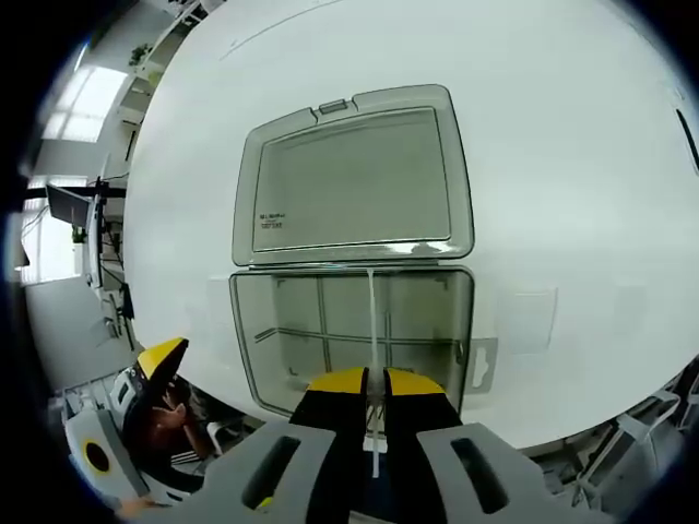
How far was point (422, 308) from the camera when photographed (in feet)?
0.53

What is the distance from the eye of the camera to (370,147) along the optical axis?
0.15m

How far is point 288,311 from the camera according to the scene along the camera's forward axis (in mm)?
191

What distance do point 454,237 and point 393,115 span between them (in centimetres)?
9.9

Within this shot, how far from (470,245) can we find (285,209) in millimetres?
132

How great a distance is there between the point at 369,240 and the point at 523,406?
19.8cm

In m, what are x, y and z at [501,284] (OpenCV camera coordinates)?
(0.095, 0.013, 0.143)

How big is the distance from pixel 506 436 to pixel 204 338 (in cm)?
36.7

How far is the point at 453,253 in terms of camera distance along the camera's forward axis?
0.12 meters

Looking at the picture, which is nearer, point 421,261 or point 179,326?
point 421,261

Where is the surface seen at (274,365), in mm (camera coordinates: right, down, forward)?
(-87, 92, 187)

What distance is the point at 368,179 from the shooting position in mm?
157

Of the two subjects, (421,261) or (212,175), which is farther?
(212,175)

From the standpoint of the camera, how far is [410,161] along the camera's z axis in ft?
0.48

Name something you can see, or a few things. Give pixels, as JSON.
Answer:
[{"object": "thin translucent divider", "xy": [372, 328]}]

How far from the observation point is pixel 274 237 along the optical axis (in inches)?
6.40

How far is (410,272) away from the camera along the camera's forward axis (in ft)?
0.53

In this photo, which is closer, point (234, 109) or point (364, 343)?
point (364, 343)
